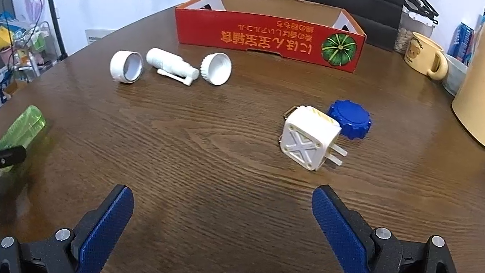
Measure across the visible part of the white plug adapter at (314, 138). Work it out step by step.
Actual size ≈ 4.9 cm
Opposite edges: (298, 164), (329, 116)
Size in pixels = √((329 − 298)² + (164 − 116)²) = 57 px
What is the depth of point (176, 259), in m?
0.131
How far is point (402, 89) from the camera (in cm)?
30.3
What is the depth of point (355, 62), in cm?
31.6
